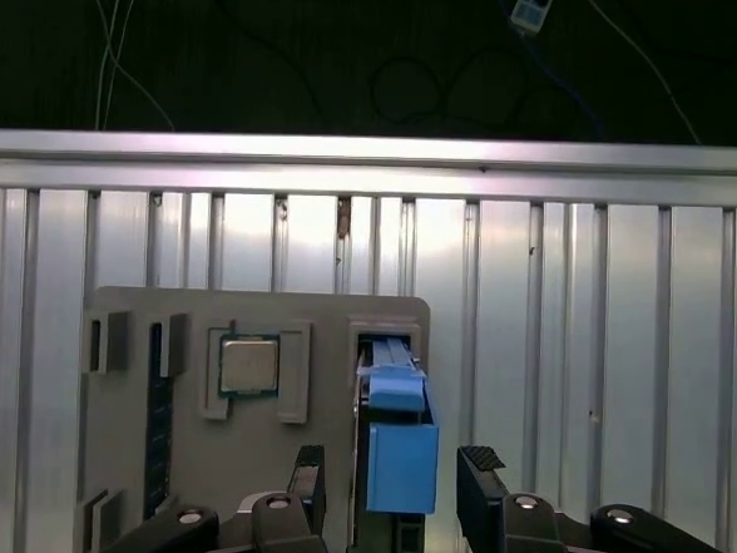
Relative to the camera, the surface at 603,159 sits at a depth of 31 centimeters.
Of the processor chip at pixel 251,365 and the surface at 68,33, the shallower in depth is the processor chip at pixel 251,365.
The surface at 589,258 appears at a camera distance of 31 centimeters.
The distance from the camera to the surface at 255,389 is 29 centimeters.
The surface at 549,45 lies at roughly 114 centimeters from the camera.
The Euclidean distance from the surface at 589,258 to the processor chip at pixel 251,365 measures 22 centimeters.
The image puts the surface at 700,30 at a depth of 114 centimeters.
